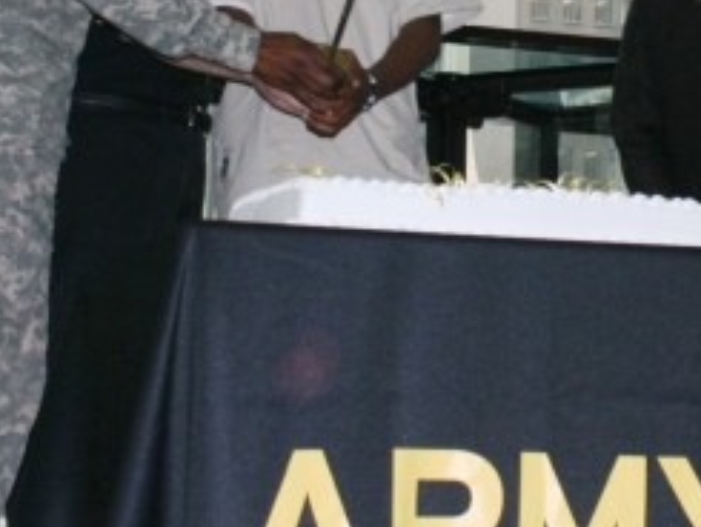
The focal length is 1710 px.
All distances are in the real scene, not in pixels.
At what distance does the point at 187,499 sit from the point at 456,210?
15.8 inches

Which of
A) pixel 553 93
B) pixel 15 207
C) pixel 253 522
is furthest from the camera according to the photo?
pixel 553 93

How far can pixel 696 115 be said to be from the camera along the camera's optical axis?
316 centimetres

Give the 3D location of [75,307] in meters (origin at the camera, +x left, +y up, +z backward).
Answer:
(0.39, -0.06, -2.45)

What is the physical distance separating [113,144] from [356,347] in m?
0.94

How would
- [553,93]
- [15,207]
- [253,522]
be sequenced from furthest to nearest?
[553,93], [15,207], [253,522]

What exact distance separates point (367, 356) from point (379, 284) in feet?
0.23

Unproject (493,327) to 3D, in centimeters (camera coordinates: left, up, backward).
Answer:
(-14, -6, -166)

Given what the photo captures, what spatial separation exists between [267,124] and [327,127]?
38 cm

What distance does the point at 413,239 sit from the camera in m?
1.64

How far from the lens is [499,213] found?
173 centimetres

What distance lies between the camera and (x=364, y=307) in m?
1.62

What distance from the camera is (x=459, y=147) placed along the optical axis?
195 inches

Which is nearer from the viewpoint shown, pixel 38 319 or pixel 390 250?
pixel 390 250

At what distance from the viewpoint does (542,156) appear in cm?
504

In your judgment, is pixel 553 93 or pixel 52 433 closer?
pixel 52 433

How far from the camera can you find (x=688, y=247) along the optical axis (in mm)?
1748

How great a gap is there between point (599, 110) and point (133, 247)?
283 cm

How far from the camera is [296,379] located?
159 centimetres

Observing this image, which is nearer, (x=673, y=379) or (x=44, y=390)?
(x=673, y=379)

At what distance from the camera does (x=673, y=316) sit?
67.9 inches

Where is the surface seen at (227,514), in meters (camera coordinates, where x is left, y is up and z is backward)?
(0.11, -0.22, -1.55)

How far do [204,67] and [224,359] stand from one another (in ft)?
2.34
